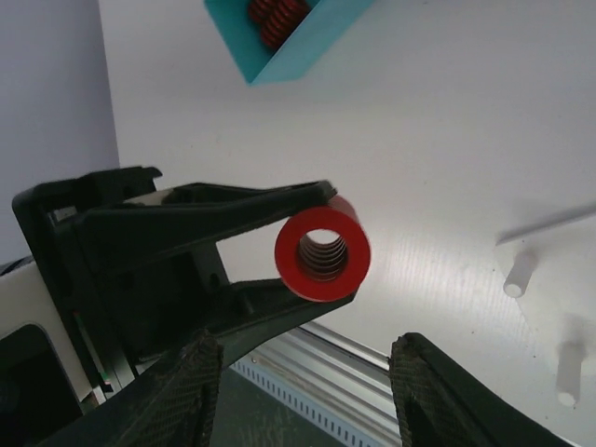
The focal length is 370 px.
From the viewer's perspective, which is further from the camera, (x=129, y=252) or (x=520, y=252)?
(x=520, y=252)

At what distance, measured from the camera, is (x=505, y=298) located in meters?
0.318

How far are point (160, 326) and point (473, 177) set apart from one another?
0.910 ft

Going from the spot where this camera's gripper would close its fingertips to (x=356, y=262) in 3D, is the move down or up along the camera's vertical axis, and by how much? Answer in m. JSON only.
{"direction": "up", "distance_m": 0.021}

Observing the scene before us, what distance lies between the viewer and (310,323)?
0.474m

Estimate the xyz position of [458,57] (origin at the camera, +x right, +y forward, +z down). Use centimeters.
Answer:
(13.0, 29.6, -13.7)

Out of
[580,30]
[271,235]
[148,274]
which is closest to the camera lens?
[148,274]

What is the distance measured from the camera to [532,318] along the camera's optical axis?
30.1cm

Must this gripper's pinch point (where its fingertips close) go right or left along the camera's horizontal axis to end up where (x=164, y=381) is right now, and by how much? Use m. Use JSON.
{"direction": "left", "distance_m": 0.025}

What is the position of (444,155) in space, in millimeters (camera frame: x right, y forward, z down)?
(128, 321, -61)

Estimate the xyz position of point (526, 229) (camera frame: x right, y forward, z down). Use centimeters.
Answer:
(18.5, 29.5, 0.4)

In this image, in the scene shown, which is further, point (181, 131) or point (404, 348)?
point (181, 131)

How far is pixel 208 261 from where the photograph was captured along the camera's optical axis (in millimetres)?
170

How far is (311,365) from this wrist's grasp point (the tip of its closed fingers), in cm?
42.1

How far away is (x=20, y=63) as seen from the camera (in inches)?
21.95

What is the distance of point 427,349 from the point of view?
0.253 ft

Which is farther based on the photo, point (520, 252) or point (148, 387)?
point (520, 252)

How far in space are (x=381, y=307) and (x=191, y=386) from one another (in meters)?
0.345

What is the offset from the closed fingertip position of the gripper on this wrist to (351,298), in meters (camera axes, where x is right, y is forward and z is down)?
(0.017, 0.025, -0.009)

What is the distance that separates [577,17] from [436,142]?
123mm

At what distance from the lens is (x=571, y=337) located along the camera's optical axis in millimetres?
287

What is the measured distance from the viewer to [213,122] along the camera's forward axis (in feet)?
1.606

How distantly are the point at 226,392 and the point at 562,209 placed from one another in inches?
22.43

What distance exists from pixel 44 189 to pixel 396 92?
29.6 cm

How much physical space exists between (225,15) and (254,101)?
9.8cm

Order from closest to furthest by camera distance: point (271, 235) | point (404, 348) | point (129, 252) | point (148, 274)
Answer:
point (404, 348) → point (129, 252) → point (148, 274) → point (271, 235)

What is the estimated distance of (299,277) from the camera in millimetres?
115
